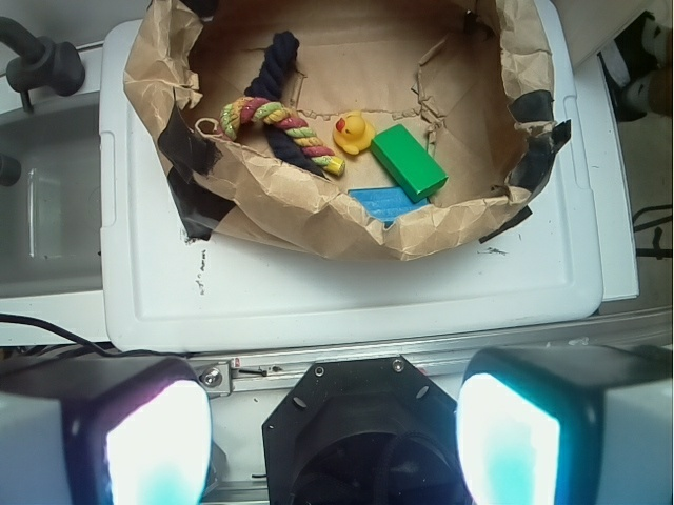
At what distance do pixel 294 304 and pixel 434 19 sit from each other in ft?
0.927

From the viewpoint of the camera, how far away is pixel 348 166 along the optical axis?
0.963ft

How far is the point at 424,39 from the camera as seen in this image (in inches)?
11.86

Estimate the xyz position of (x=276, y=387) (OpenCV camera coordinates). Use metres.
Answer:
(-0.037, 0.111, 0.294)

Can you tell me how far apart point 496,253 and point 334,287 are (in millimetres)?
145

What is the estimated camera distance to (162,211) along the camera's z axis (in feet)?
0.983

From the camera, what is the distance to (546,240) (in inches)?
11.84

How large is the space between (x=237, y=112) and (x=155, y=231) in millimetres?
124

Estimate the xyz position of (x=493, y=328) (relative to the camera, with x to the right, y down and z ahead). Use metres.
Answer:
(0.149, 0.061, 0.295)

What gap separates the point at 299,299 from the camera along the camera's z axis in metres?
0.295

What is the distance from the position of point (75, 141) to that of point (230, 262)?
0.667ft

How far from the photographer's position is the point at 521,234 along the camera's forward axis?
0.300 meters

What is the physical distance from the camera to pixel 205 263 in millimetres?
297

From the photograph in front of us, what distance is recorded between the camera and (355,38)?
0.303 metres

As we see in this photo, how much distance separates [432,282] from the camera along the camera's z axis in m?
0.296

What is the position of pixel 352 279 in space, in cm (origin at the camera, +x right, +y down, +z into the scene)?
(2.7, 1.8, 29.6)

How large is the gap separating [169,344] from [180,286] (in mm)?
50

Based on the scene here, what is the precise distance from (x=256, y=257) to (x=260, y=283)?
0.023 metres
